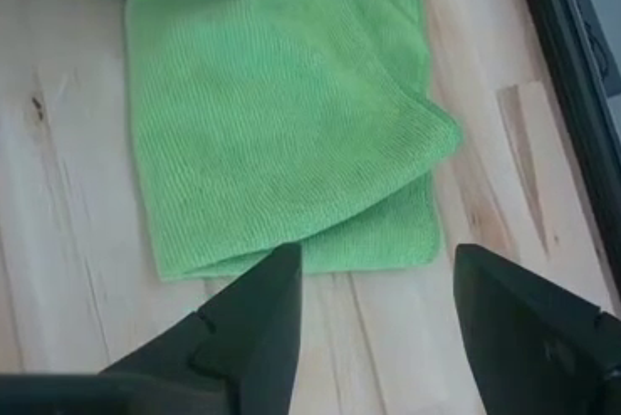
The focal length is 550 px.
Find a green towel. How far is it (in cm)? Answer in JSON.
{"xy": [294, 135], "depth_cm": 26.2}
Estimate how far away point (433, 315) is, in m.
0.288
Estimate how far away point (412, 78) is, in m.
0.302
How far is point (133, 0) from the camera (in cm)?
25.7
